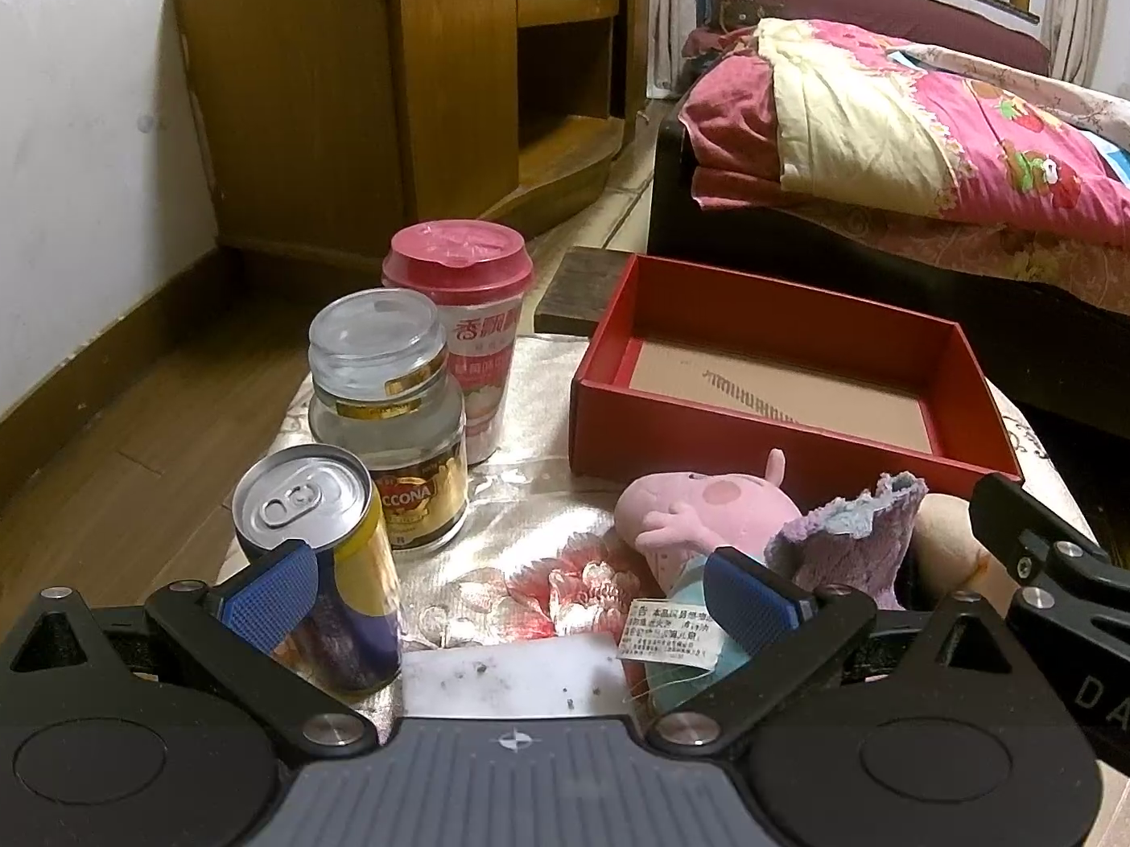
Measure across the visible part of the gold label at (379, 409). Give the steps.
Actual size: about 3.6 cm
Opposite edges: (336, 411), (418, 408)
Size in pixels = sqrt((418 - 336)^2 + (411 - 408)^2) = 82 px
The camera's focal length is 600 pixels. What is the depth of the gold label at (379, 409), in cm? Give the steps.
Distance from the camera = focal length * actual size / size in pixels = 600 * 3.6 / 82 = 26.3 cm
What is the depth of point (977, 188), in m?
0.426
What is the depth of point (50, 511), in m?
0.678
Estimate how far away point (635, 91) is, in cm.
155.5
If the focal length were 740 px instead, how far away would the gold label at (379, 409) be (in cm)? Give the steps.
Distance from the camera = focal length * actual size / size in pixels = 740 * 3.6 / 82 = 32.5 cm
